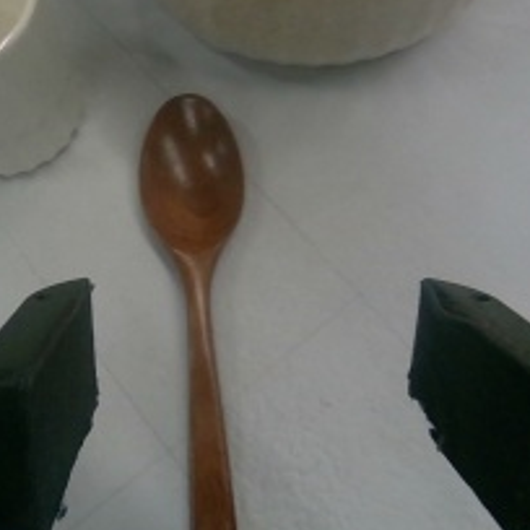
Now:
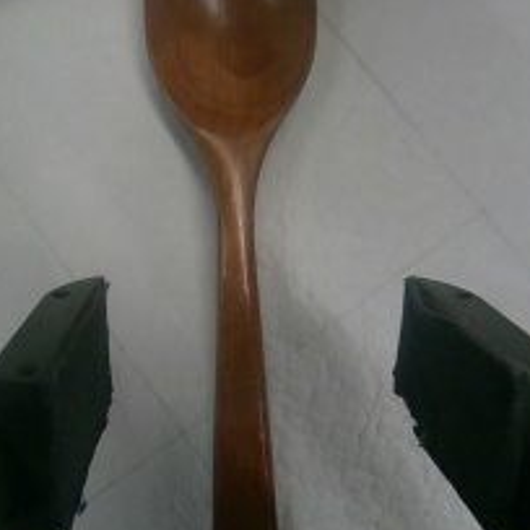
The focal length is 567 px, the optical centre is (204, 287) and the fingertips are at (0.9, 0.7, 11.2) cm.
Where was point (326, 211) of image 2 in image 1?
[258, 299]
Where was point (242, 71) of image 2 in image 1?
[201, 213]
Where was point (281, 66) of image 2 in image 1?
[225, 209]
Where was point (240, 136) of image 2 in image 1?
[200, 252]
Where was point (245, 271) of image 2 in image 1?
[205, 336]
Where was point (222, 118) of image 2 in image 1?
[188, 241]
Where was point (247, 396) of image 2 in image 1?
[210, 417]
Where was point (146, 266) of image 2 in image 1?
[141, 340]
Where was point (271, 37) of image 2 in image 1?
[218, 193]
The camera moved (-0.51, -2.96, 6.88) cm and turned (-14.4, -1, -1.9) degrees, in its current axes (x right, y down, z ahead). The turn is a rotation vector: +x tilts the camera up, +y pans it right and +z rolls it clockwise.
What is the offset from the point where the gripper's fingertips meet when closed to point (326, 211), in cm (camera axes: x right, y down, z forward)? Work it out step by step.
In image 1: (258, 299)
Lens distortion: small
Corrected for the turn = (258, 299) rotated by (14.4, 1, 1.9) degrees = (272, 156)
Shift in y = 156 - 211 = -55 px
Pixels from centre = 156 - 287 = -131 px
Depth = (focal length × move down - pixels from centre × move ahead) / shift = (567 × (-2.96) - (-131) × 6.88) / (-55) = (-1678.32 - (-901.28)) / (-55) = -777.04 / (-55) = 14.1 cm
Right of the camera = (x - centre x) × depth / focal length = (326 - 204) × 14.1 / 567 = 3.0 cm
Down from the camera = (y - centre y) × depth / focal length = (211 - 287) × 14.1 / 567 = -1.9 cm
From the fingertips = (right, down, depth) - fingertips = (3.0, -1.9, 14.1) - (0.9, 0.7, 11.2) = (2.1, -2.6, 2.9) cm
If I closed now, would that point be between the fingertips? no
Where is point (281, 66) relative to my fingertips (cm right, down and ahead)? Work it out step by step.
In image 1: (225, 209)
Lens distortion: small
Corrected for the turn = (225, 209) rotated by (14.4, 1, 1.9) degrees = (242, 56)
Shift in x = 242 - 281 = -39 px
Pixels from centre = 242 - 204 = 38 px
Depth = (focal length × move right - pixels from centre × move ahead) / shift = (567 × (-0.51) - 38 × 6.88) / (-39) = (-289.17 - 261.44) / (-39) = -550.61 / (-39) = 14.1 cm
Right of the camera = (x - centre x) × depth / focal length = (281 - 204) × 14.1 / 567 = 1.9 cm
Down from the camera = (y - centre y) × depth / focal length = (66 - 287) × 14.1 / 567 = -5.5 cm
From the fingertips = (right, down, depth) - fingertips = (1.9, -5.5, 14.1) - (0.9, 0.7, 11.2) = (1.0, -6.2, 2.9) cm
If I closed now, would that point be between the fingertips? no
